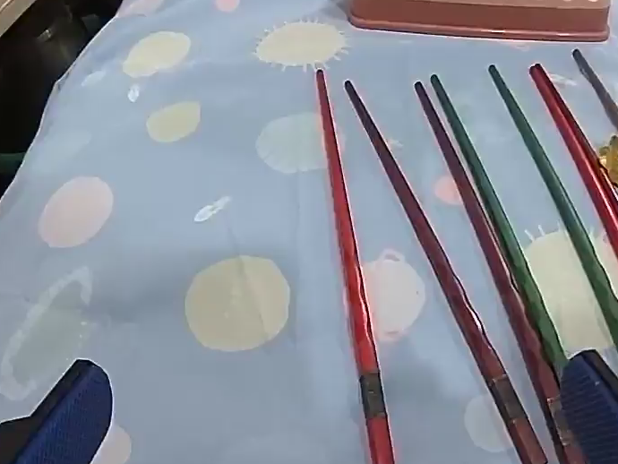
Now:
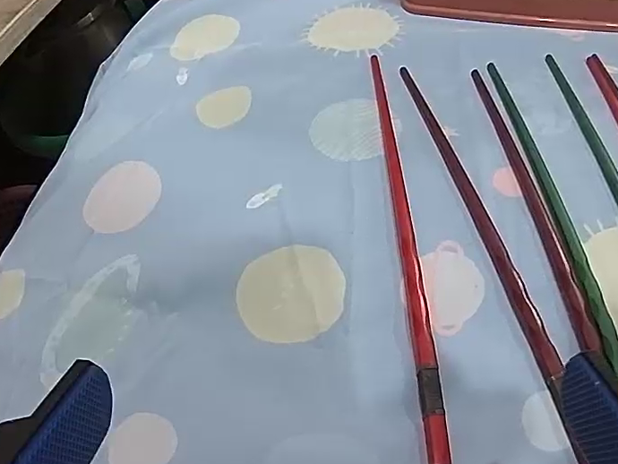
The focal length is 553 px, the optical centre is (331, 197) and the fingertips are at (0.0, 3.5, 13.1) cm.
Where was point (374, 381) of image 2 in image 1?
[320, 385]
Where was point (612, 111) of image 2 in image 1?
[554, 118]
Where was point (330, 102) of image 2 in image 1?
[278, 115]
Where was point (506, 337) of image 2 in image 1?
[447, 341]
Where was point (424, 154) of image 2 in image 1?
[367, 165]
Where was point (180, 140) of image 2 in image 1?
[132, 154]
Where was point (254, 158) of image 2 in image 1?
[203, 172]
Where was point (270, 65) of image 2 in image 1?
[219, 80]
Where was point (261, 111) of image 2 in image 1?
[210, 125]
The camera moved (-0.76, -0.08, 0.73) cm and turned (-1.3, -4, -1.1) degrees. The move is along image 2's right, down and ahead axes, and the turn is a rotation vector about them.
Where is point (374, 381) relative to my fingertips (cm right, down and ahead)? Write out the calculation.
Same point in image 1: (320, 385)
Lens distortion: too large to triangulate
Depth by eye ~ 20.2 cm
Right of the camera ~ 1.6 cm
Down from the camera ~ 7.0 cm
Offset = (right, down, depth) - fingertips = (1.6, 7.0, 20.2) - (0.0, 3.5, 13.1) = (1.6, 3.5, 7.1) cm
Between the fingers? no
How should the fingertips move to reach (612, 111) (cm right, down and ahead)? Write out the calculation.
Same point in image 1: (554, 118)
Lens distortion: too large to triangulate
Depth by eye ~ 27.5 cm
Right of the camera ~ 15.5 cm
Down from the camera ~ -4.7 cm
Offset = (right, down, depth) - fingertips = (15.5, -4.7, 27.5) - (0.0, 3.5, 13.1) = (15.5, -8.2, 14.4) cm
Between the fingers? no
